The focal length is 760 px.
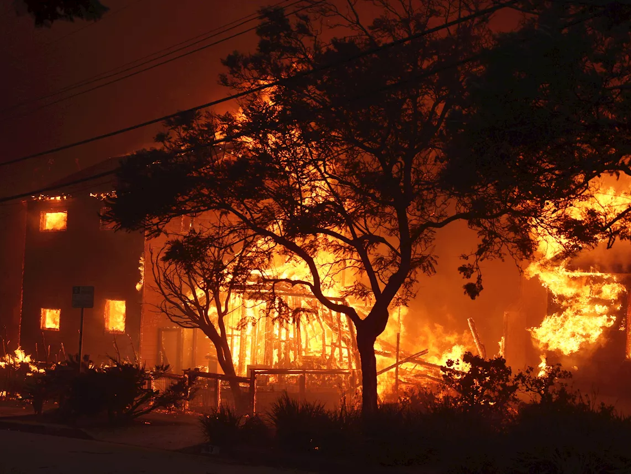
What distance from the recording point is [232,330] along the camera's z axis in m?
29.4

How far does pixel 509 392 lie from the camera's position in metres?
12.3

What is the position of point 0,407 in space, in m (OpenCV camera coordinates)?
(-8.47, 4.58, 20.29)

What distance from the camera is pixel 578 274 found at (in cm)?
2389

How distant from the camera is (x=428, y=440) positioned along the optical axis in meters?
11.1

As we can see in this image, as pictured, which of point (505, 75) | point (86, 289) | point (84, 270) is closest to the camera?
point (505, 75)

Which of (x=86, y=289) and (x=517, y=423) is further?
(x=86, y=289)

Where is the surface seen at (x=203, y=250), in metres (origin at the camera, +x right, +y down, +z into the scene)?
(-2.24, 0.28, 15.09)

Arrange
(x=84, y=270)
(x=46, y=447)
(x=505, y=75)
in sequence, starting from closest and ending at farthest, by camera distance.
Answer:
1. (x=505, y=75)
2. (x=46, y=447)
3. (x=84, y=270)

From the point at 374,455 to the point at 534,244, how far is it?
617 cm

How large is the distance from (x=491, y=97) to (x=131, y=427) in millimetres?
10108

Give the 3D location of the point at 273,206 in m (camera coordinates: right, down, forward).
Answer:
(-0.88, -0.63, 15.93)

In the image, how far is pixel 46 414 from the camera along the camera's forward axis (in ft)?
56.6

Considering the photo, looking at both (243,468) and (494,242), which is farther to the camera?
(494,242)

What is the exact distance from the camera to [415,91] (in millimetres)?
14404

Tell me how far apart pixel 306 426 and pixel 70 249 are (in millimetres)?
25728

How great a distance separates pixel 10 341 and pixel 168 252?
99.6ft

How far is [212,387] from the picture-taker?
24025 mm

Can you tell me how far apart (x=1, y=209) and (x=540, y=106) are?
4097cm

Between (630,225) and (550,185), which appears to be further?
(630,225)

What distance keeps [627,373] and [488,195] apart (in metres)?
11.7

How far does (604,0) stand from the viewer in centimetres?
1024

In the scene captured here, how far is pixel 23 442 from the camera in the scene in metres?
13.3
